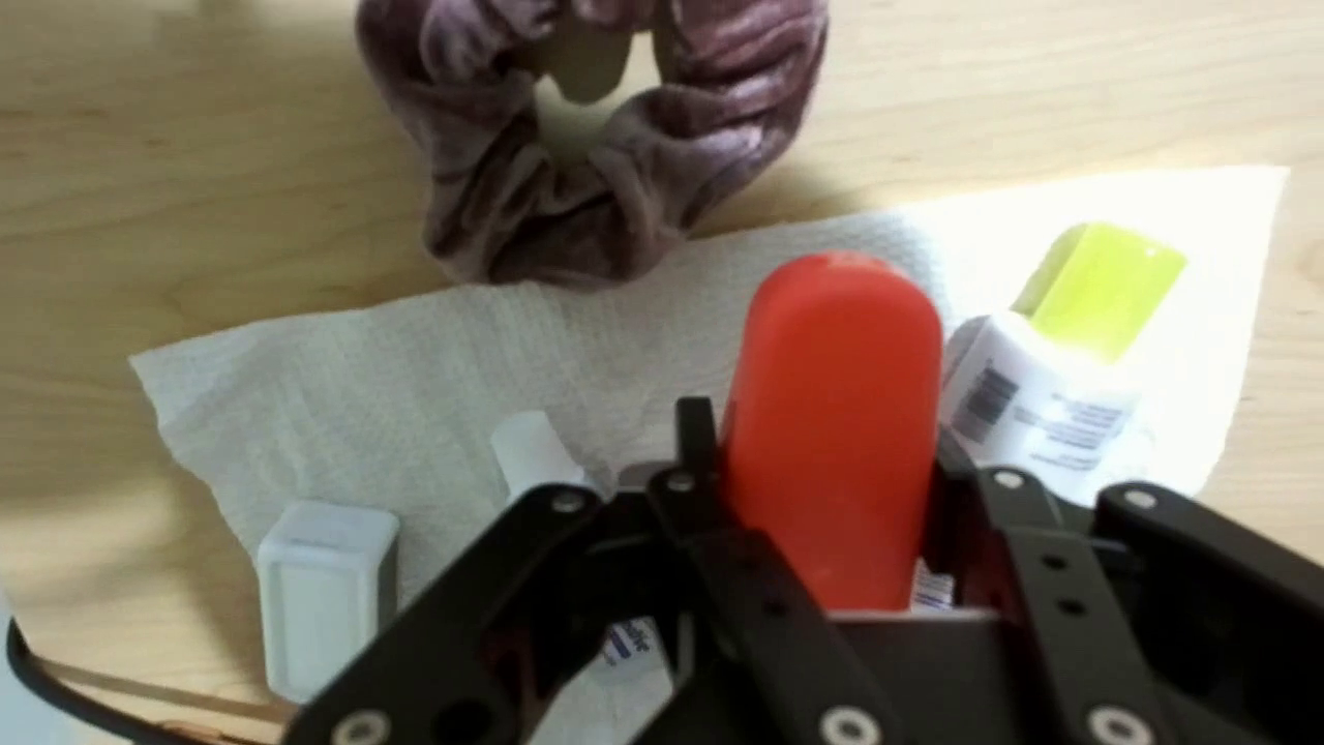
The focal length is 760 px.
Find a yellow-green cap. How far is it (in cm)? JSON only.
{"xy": [1105, 275], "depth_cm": 17.0}
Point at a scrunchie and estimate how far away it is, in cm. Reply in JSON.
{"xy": [576, 226], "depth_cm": 16.4}
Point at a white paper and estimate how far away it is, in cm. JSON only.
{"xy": [337, 407], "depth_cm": 20.5}
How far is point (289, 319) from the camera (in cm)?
19.4
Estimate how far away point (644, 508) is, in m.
0.126
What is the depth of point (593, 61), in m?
0.171
